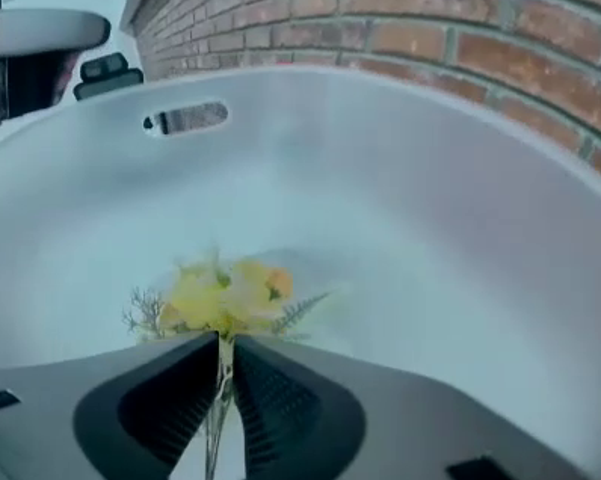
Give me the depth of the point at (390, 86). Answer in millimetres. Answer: Maybe 123mm.
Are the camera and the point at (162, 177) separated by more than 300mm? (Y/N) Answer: N
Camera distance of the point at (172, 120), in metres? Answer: It's about 1.308m away.
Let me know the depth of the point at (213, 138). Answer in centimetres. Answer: Approximately 18.9cm.
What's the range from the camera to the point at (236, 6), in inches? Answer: About 15.5in.
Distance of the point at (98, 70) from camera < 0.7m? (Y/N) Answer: N
